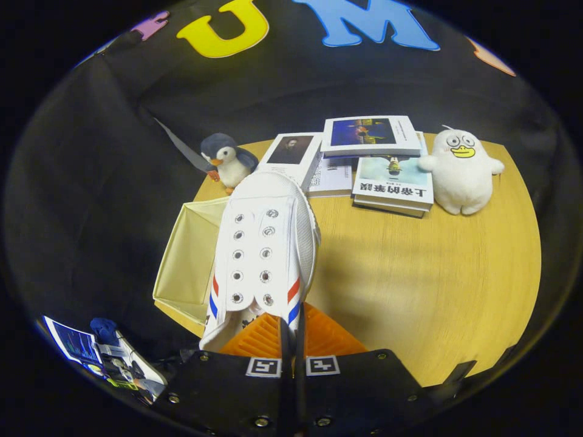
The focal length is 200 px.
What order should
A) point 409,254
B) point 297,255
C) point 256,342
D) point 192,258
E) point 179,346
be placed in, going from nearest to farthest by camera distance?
point 256,342 → point 297,255 → point 409,254 → point 192,258 → point 179,346

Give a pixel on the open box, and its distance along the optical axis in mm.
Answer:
[187, 261], 443 mm

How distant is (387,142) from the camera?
0.399m

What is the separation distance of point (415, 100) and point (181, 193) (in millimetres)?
1285

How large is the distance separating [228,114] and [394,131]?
0.682 meters

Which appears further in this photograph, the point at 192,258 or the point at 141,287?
the point at 141,287

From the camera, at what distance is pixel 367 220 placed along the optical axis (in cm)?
43.6

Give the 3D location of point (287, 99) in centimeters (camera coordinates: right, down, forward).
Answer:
(-1.6, -49.8, 60.8)

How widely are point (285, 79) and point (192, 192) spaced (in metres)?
0.956

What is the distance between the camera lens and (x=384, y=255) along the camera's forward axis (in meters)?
0.379

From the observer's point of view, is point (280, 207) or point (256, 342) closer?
point (256, 342)

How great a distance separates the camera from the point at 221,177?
1.963 feet

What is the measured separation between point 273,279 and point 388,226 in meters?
0.368

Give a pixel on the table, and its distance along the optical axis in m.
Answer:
(421, 279), 0.318 m

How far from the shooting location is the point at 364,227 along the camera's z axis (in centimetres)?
42.9

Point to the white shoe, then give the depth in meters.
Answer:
(263,255), 0.129 meters

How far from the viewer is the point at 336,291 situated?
14.89 inches

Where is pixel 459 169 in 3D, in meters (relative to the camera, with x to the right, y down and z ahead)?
(0.315, -0.112, 0.265)

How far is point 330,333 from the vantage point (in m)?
0.091

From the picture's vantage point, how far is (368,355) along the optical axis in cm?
6.0
